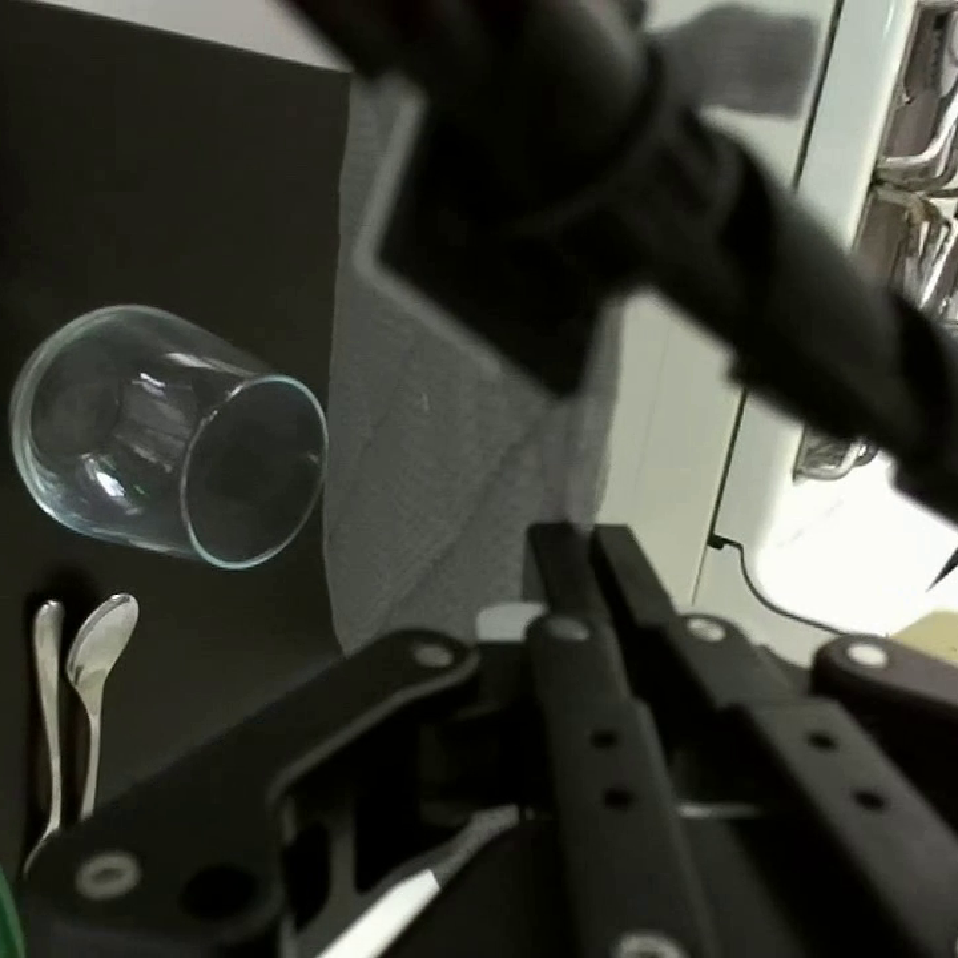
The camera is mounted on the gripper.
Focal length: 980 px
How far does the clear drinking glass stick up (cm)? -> 10.1 centimeters
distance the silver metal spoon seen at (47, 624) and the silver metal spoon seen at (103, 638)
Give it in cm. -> 2.7 centimeters
